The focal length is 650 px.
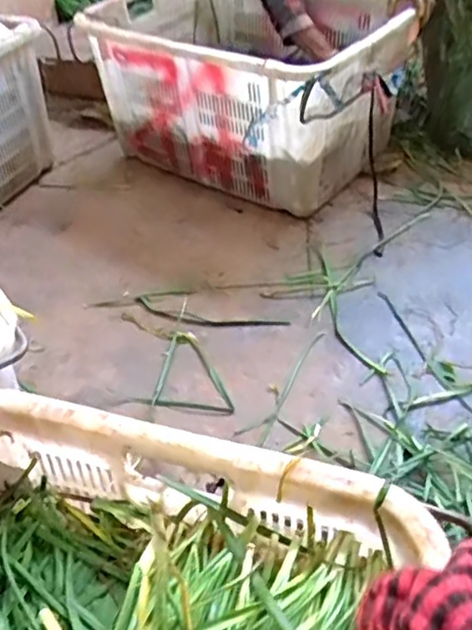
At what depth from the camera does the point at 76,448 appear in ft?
1.973

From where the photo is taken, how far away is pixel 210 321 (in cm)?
118.3

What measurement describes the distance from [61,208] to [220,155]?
1.276ft

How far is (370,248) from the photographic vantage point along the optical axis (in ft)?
4.427

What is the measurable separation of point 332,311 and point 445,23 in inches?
26.47

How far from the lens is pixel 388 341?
114.9cm

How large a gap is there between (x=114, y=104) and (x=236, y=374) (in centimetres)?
79.5

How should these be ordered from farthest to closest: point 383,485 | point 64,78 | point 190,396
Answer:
1. point 64,78
2. point 190,396
3. point 383,485

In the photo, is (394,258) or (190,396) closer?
(190,396)

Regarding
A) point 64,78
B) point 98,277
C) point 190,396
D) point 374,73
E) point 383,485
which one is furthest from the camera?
point 64,78

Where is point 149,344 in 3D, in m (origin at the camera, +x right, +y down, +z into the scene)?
(-0.156, 0.053, 1.158)

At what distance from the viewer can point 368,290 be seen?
1.252m

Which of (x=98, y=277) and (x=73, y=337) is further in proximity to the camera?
(x=98, y=277)

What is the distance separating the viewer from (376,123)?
1.310m

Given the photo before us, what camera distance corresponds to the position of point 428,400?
1.041m

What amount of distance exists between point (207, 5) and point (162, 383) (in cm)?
100.8

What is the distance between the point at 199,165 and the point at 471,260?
62.9cm

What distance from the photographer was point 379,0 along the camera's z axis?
4.280 feet

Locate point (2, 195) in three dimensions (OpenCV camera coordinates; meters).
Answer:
(-0.536, -0.274, 1.474)

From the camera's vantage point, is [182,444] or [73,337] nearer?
[182,444]

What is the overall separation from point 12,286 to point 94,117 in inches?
30.11

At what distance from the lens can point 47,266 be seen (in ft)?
4.486

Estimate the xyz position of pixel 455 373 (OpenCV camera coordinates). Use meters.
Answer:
(0.367, 0.098, 1.087)
